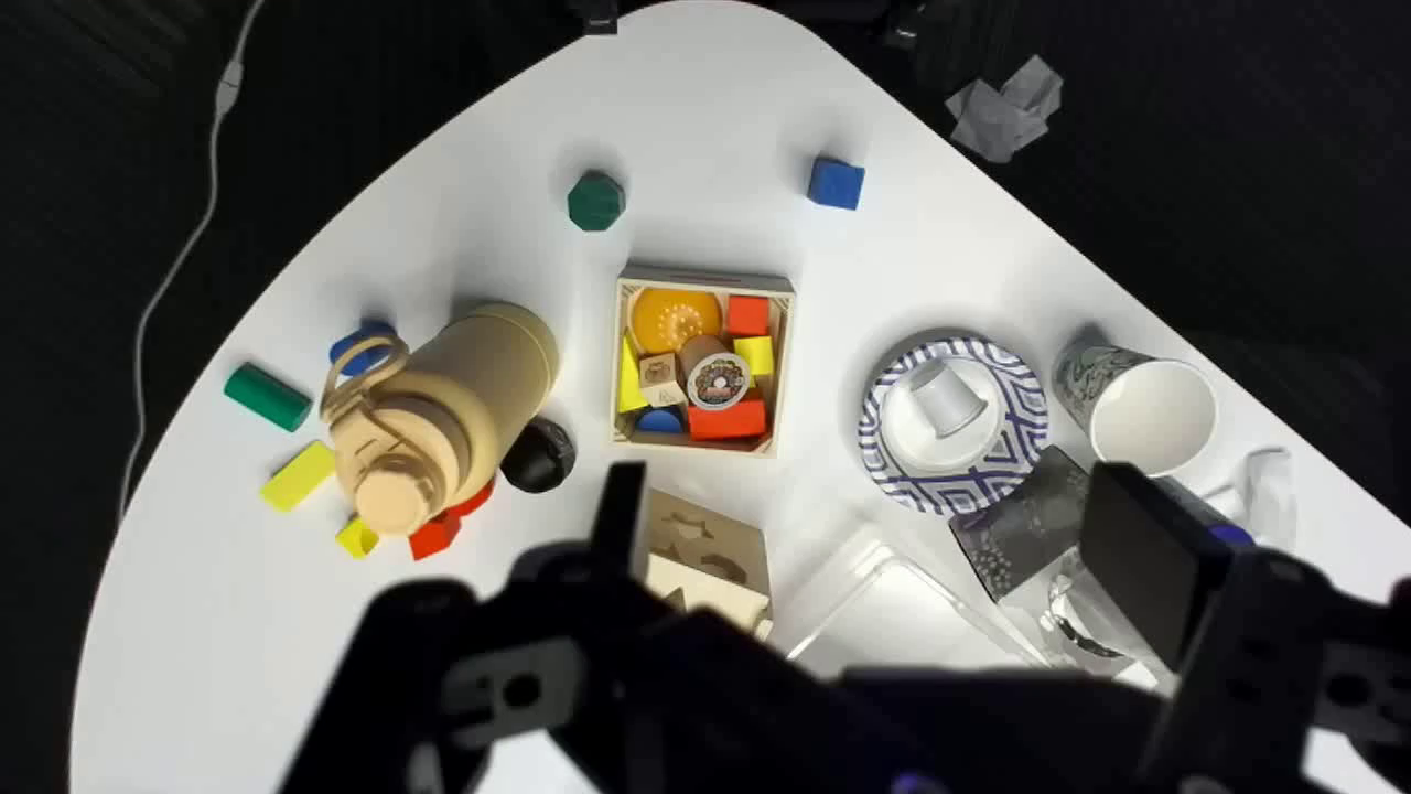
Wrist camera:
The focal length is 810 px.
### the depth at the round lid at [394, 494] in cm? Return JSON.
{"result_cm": 42.4}

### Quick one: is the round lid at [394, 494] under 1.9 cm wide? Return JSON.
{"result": false}

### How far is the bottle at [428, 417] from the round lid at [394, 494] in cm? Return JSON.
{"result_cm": 4.6}

